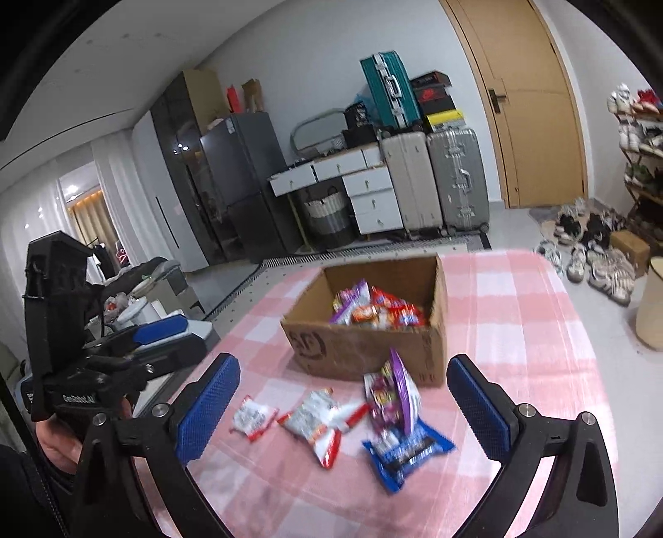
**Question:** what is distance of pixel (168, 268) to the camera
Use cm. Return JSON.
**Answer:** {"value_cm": 168.4}

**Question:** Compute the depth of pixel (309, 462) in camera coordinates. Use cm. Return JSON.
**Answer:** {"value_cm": 25.1}

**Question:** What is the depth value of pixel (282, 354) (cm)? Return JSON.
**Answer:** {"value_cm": 45.4}

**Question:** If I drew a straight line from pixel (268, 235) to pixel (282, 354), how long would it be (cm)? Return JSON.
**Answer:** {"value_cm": 219.8}

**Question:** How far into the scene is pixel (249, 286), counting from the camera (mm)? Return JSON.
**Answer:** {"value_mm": 2302}

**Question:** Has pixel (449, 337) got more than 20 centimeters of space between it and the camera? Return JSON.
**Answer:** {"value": true}

